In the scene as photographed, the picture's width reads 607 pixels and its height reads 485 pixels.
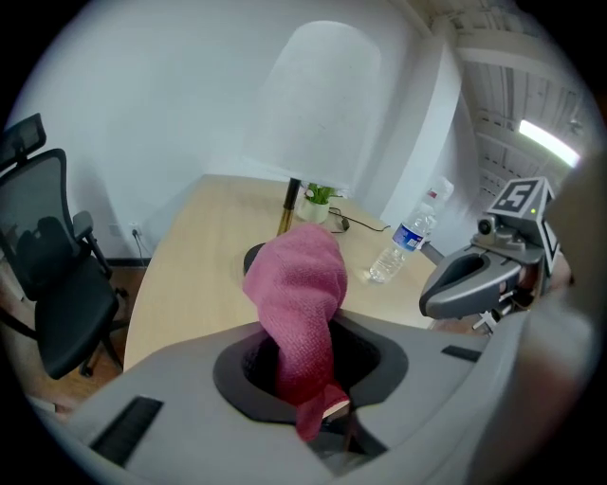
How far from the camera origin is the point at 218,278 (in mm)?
237

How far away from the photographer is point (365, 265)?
39.9 cm

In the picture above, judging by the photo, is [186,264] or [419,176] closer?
[186,264]

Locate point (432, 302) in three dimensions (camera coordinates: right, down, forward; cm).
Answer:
(12.5, 6.3, 10.7)

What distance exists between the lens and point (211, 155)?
0.65m

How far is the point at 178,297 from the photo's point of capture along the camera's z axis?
179 millimetres

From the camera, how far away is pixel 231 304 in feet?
0.68

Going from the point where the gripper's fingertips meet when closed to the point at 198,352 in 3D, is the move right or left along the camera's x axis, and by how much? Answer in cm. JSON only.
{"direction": "left", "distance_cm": 5.6}

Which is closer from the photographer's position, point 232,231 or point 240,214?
point 232,231

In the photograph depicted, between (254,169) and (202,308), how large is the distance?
2.738ft

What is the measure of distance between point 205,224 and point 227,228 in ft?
0.21

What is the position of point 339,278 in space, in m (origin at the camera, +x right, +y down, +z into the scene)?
(0.023, 0.026, 0.093)

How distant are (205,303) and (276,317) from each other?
0.673ft

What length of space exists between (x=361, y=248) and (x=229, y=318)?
0.43 m

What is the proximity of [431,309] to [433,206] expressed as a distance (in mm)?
1865

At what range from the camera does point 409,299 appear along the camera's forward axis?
12.80 inches

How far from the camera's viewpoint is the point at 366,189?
1.25 m

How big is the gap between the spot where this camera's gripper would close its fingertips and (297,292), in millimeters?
49

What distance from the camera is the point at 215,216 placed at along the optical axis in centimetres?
38.8

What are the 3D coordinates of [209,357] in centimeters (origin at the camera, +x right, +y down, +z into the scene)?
(-4.1, 5.1, 4.4)

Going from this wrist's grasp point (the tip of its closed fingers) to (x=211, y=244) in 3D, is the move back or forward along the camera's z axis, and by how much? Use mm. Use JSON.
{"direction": "forward", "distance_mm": 186}

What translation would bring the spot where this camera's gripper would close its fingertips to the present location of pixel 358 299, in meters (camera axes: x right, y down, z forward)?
(0.108, 0.080, 0.180)

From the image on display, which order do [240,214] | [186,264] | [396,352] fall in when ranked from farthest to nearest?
[240,214] > [186,264] > [396,352]

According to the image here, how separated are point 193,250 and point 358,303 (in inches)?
14.89

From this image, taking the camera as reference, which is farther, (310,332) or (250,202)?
(250,202)

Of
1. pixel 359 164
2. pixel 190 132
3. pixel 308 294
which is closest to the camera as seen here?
pixel 308 294

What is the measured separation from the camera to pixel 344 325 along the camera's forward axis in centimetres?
7.7
